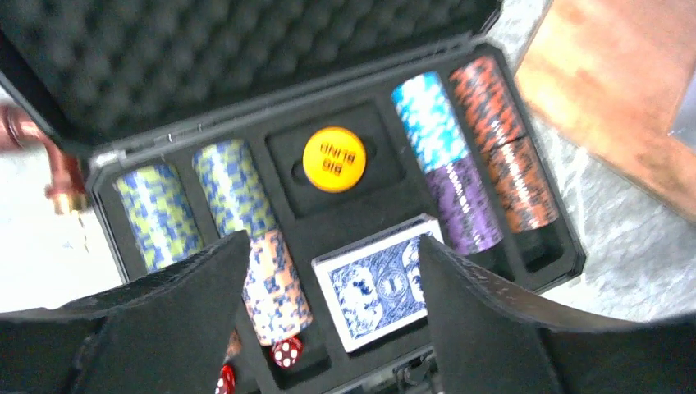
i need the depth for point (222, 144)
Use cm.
24
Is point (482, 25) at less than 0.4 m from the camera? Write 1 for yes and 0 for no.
1
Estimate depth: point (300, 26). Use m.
0.25
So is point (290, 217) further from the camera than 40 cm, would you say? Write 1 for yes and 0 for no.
0
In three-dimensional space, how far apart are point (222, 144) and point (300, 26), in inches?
4
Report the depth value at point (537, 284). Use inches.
11
